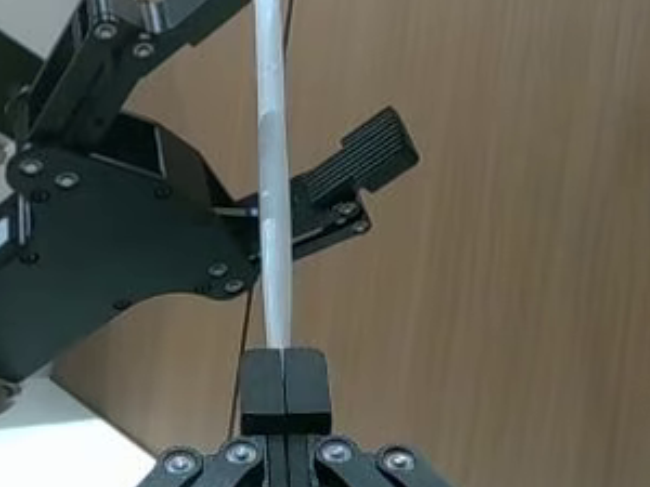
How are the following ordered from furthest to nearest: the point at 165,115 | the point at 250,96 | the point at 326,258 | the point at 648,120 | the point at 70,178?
the point at 165,115 > the point at 250,96 > the point at 326,258 > the point at 648,120 > the point at 70,178

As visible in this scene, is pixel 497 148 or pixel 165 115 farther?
pixel 165 115

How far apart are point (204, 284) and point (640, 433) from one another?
0.982 feet

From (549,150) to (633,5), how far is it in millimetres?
94

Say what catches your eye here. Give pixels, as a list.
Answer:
- straw (267, 120)

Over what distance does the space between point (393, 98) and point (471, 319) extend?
171 mm

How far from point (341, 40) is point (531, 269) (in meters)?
0.250

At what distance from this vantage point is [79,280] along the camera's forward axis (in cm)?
26.9

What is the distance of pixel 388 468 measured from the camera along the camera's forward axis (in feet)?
0.500

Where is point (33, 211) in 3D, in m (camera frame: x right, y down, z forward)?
(-0.086, -0.010, 0.245)

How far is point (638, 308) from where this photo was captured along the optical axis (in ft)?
1.591

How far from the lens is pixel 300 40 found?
28.08 inches

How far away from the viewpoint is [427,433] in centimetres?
59.8

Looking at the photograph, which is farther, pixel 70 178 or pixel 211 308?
pixel 211 308

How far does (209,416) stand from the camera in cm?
79.7

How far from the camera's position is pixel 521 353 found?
0.543 meters

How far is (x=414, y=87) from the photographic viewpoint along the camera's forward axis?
2.010 feet

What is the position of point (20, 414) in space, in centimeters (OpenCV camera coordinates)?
(-33.0, 18.6, 90.9)
